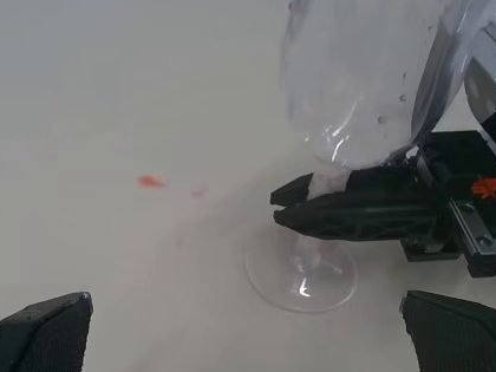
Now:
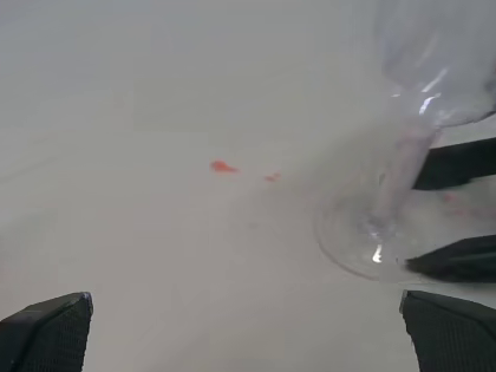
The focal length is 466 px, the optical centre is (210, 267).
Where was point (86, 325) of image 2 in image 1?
on the gripper
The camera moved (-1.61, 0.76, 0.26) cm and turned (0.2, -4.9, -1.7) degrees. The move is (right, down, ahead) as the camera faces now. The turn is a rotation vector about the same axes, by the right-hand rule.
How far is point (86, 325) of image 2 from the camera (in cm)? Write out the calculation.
Same point in image 1: it moves with the camera, so can't triangulate
Depth ≈ 10.0 cm
